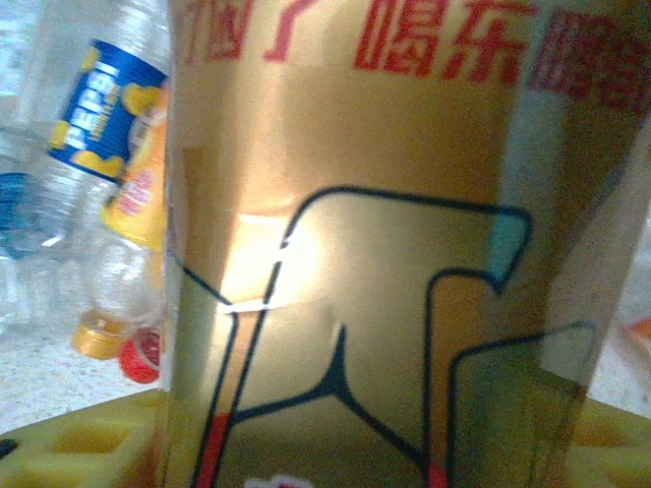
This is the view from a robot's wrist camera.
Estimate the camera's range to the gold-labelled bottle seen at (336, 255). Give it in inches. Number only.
2.0

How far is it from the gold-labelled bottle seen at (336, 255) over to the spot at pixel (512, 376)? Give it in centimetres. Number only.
3.0

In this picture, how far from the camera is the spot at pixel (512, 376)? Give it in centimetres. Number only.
5.4

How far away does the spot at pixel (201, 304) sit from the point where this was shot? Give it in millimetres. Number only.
56

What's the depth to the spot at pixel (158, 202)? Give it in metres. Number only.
0.215

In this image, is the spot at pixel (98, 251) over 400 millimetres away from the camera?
no

